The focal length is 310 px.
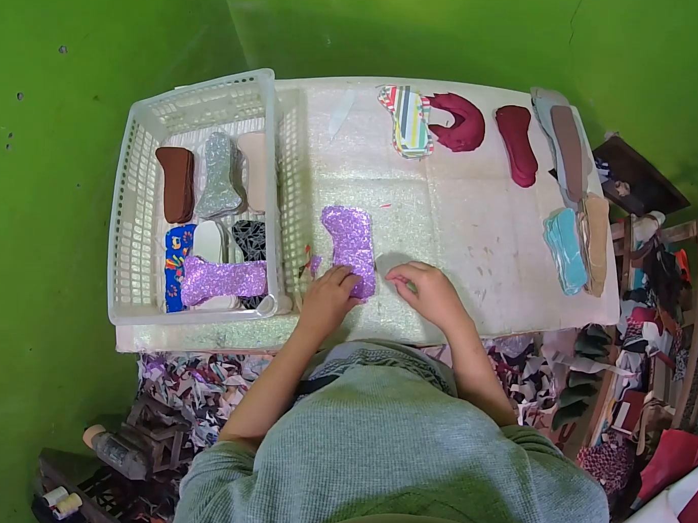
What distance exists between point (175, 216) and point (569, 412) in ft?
4.91

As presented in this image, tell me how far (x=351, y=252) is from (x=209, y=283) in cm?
26.1

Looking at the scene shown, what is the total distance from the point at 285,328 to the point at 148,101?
53.0 cm

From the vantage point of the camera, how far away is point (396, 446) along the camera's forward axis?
0.21 metres

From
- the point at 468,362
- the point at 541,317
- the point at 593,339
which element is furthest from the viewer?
the point at 593,339

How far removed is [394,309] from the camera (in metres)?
0.56

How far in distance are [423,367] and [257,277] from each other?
0.31 meters

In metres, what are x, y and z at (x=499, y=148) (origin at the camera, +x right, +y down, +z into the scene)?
(0.337, -0.254, 0.612)

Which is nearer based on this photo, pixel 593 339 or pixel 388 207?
pixel 388 207

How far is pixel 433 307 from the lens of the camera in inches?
16.12

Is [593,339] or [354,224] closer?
[354,224]

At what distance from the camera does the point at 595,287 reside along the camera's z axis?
52.4 cm

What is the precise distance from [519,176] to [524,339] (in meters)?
0.81

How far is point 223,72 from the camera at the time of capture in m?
1.03

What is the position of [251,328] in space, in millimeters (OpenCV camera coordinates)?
(-181, 124, 548)

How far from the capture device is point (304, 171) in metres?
0.59

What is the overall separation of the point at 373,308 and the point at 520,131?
20.17 inches

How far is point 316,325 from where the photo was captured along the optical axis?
44.3cm

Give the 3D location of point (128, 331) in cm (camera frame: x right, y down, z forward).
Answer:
(-46.5, 14.7, 52.4)

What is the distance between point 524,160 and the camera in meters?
0.58

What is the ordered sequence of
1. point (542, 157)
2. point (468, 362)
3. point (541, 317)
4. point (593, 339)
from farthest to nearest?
point (593, 339) → point (542, 157) → point (541, 317) → point (468, 362)

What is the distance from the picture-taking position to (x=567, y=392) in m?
0.96

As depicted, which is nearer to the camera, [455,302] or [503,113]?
[455,302]
